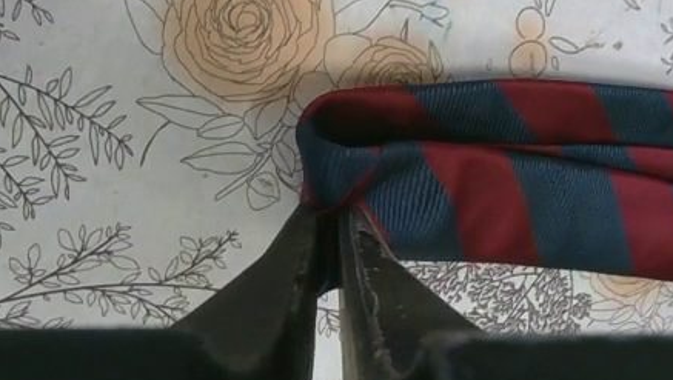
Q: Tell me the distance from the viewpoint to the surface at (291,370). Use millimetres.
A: About 85 millimetres
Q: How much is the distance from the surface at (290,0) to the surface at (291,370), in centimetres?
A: About 9.7 centimetres
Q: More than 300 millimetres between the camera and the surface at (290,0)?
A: No
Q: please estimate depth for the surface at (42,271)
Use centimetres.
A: About 15.2 centimetres
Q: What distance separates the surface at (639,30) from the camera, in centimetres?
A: About 19.5 centimetres
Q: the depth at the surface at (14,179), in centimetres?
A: About 14.4 centimetres
